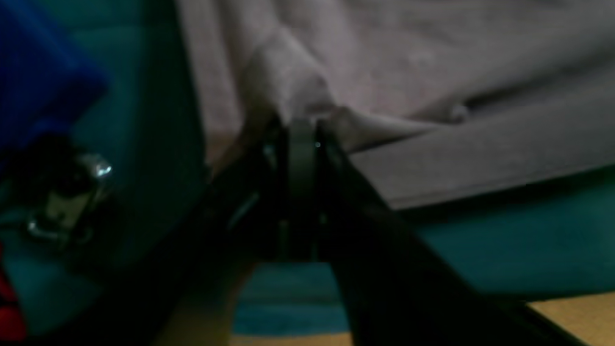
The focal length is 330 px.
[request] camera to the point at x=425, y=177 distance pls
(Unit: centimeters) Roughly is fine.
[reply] 16 cm
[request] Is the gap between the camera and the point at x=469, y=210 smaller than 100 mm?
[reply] nope
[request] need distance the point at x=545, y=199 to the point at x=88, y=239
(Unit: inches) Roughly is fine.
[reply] 10 in
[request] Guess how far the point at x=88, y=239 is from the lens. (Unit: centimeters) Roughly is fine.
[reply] 20 cm
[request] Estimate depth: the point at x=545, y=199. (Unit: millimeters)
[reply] 175 mm
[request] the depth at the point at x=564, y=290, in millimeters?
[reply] 174 mm
